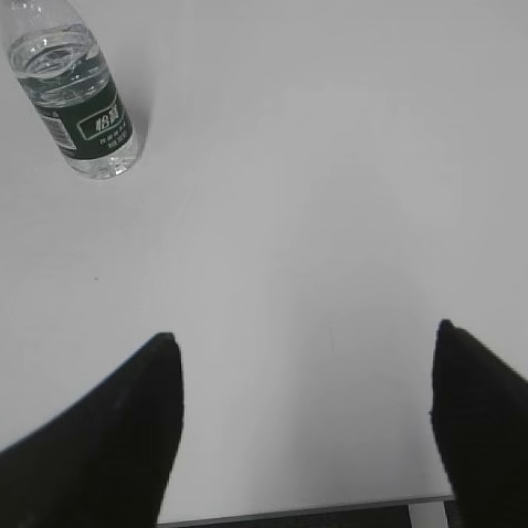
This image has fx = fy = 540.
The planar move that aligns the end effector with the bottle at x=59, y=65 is 161 mm left and 31 mm up.
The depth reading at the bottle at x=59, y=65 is 366 mm.
